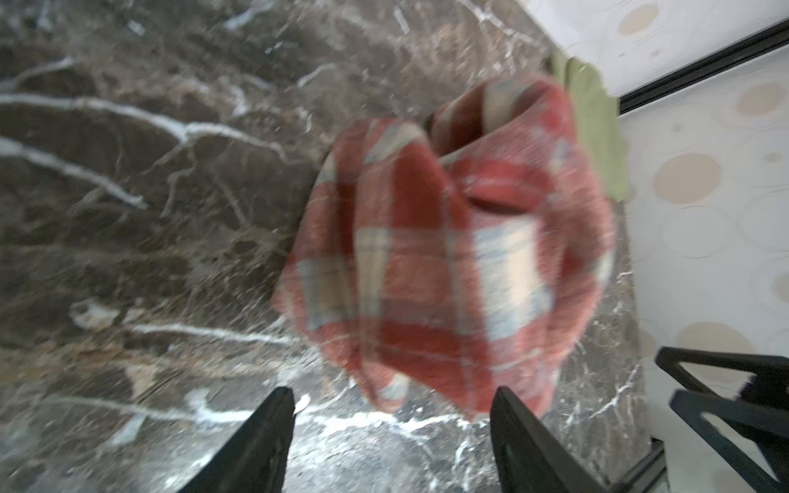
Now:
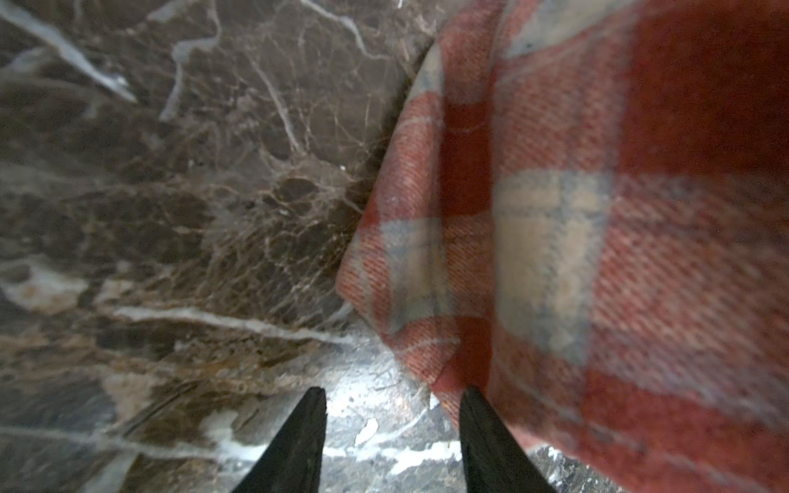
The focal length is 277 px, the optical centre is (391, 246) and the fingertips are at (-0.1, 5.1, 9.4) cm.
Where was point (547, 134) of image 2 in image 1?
[367, 210]
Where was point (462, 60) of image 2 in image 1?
[349, 159]
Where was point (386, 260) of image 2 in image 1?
[300, 284]
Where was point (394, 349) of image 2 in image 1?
[315, 343]
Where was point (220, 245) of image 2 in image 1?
[197, 284]
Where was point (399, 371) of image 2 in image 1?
[323, 361]
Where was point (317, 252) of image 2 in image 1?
[259, 284]
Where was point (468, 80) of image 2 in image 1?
[353, 171]
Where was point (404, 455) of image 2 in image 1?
[331, 422]
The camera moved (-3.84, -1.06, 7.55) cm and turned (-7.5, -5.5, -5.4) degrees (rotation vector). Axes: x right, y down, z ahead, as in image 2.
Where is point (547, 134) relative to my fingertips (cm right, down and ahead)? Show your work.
In image 1: (367, 210)
Lens distortion: small
With the camera's turn undone = (367, 210) rotated by (7.5, 5.5, 5.4) degrees = (399, 172)
Parallax in x = 399 − 547 = -148 px
Pixels from centre = 399 − 391 = 8 px
Depth = (focal length × move right − pixels from centre × move ahead) / parallax = (277 × (-3.84) − 8 × 7.55) / (-148) = (-1063.68 − 60.4) / (-148) = -1124.08 / (-148) = 7.6 cm
Right of the camera ≈ 4.3 cm
Down from the camera ≈ -2.9 cm
Offset = (right, down, depth) − fingertips = (4.3, -2.9, 7.6) − (-0.1, 5.1, 9.4) = (4.4, -8.0, -1.8) cm
Between the fingers? no
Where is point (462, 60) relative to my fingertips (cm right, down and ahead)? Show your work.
In image 1: (349, 159)
Lens distortion: small
With the camera's turn undone = (349, 159) rotated by (7.5, 5.5, 5.4) degrees = (385, 116)
Parallax in x = 385 − 462 = -77 px
Pixels from centre = 385 − 391 = -6 px
Depth = (focal length × move right − pixels from centre × move ahead) / parallax = (277 × (-3.84) − (-6) × 7.55) / (-77) = (-1063.68 − (-45.3)) / (-77) = -1018.38 / (-77) = 13.2 cm
Right of the camera ≈ 3.4 cm
Down from the camera ≈ -8.4 cm
Offset = (right, down, depth) − fingertips = (3.4, -8.4, 13.2) − (-0.1, 5.1, 9.4) = (3.5, -13.5, 3.8) cm
Between the fingers? no
